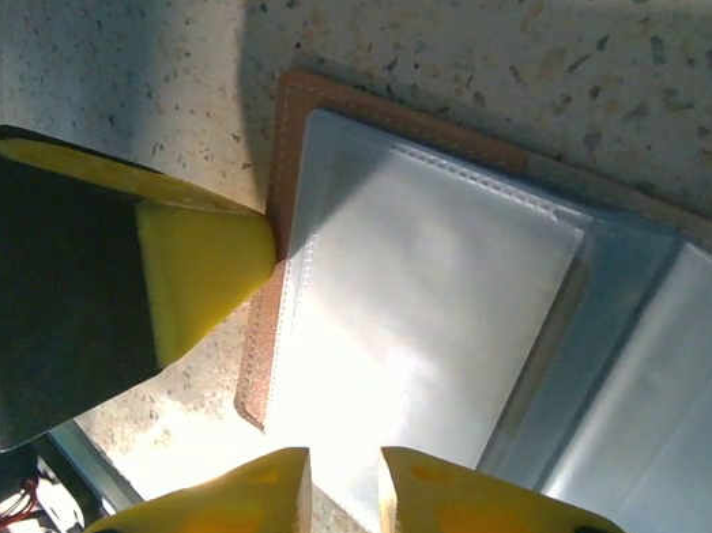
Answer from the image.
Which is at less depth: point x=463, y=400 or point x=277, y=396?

Closer: point x=463, y=400

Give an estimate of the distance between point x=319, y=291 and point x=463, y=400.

The distance is about 42 millimetres.

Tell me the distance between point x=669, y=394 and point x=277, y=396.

Around 101 millimetres.

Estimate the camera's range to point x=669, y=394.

81 millimetres or so.

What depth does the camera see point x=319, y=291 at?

About 127 millimetres.

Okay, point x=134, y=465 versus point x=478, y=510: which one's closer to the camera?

Looks like point x=478, y=510.

